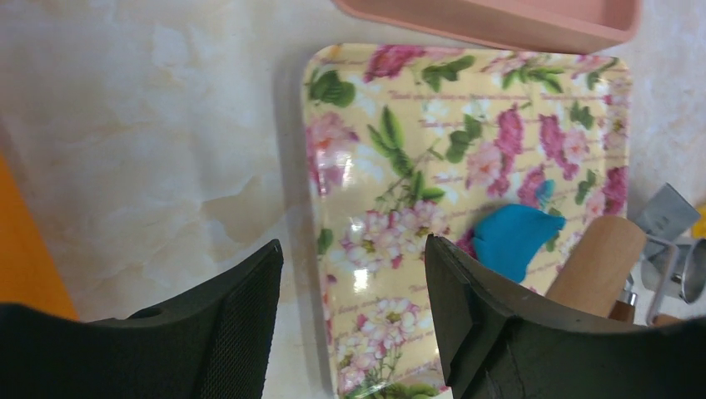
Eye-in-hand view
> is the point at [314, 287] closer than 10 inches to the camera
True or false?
True
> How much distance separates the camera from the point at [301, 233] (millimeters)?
190 millimeters
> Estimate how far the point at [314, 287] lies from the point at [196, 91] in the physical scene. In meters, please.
0.114 meters
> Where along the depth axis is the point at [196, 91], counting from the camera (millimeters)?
158 millimeters
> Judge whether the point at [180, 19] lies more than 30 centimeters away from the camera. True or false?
False
